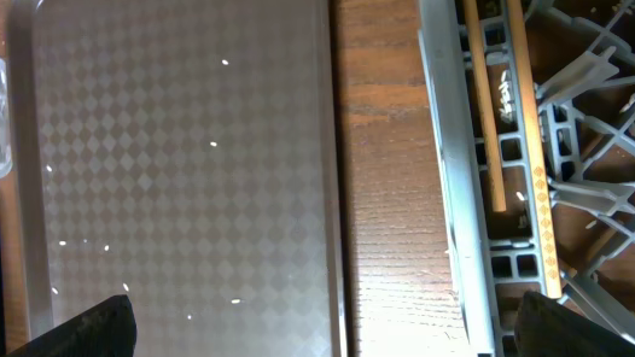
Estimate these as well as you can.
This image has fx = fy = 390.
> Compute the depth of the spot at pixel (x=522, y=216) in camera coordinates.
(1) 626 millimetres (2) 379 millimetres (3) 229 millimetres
3
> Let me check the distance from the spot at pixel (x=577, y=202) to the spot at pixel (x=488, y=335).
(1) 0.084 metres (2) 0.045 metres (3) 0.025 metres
1
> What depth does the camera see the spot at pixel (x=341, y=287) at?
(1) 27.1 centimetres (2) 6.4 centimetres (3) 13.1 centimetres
1
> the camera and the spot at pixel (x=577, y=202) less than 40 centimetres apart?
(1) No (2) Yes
2
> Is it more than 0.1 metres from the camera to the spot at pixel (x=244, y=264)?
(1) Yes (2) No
1
